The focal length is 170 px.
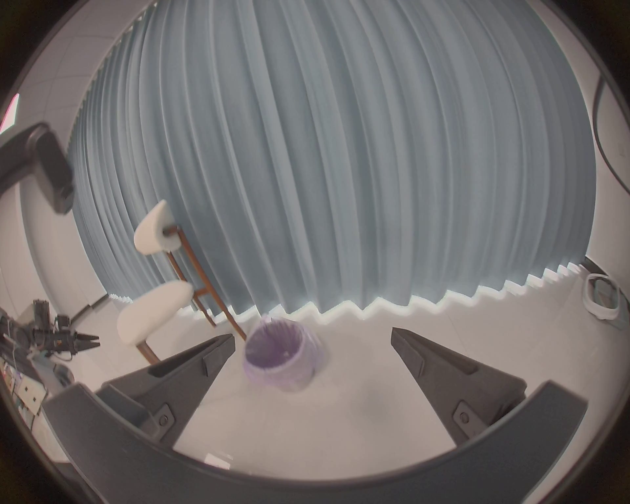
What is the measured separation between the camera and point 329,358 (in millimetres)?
673

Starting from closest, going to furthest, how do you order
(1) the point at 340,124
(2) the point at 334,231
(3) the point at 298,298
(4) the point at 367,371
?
(1) the point at 340,124 < (4) the point at 367,371 < (2) the point at 334,231 < (3) the point at 298,298

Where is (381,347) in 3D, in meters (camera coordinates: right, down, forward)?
(0.297, 0.418, 0.662)

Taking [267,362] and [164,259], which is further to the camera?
[164,259]

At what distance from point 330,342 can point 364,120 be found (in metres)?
0.93

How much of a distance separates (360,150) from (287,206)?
384mm

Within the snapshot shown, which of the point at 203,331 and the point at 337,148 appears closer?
the point at 337,148

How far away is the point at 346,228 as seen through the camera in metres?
0.73

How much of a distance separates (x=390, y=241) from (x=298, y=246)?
1.407 ft

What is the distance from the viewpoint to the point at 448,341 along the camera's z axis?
57.7 cm

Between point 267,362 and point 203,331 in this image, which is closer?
point 267,362

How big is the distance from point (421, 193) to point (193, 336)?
4.924 feet

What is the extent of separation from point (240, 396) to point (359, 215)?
35.12 inches

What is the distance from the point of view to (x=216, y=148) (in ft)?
2.04

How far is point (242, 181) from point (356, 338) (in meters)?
0.85

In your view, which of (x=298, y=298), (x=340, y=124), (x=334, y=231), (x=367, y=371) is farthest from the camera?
(x=298, y=298)

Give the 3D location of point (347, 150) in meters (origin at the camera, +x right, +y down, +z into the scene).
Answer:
(0.117, -0.353, 0.535)

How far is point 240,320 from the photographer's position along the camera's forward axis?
3.322 ft

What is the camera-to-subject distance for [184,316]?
1139mm

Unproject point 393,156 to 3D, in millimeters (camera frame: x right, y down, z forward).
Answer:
(285, -344, 535)

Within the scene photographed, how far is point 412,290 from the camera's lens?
80.4 cm

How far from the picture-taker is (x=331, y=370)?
2.033 feet

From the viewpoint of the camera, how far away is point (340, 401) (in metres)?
0.49
